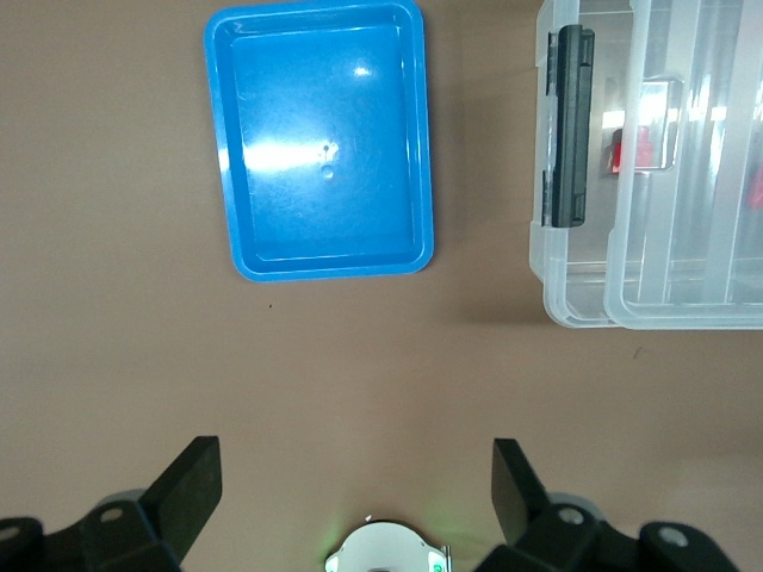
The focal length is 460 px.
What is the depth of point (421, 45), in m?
0.55
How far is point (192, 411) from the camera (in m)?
0.69
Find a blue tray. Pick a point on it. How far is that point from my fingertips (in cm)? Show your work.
Where the fingertips would meet: pixel (356, 465), depth: about 16.4 cm
Blue tray: pixel (318, 82), depth: about 58.2 cm
Forward = object depth - fingertip depth = 58.2 - 16.4 = 41.8 cm
Right of the fingertips: about -7.4 cm
Down from the fingertips: about -32.6 cm
Total distance = sqrt(forward^2 + right^2 + down^2) = sqrt(41.8^2 + (-7.4)^2 + (-32.6)^2) = 53.5 cm
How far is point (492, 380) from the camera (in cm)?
66.5
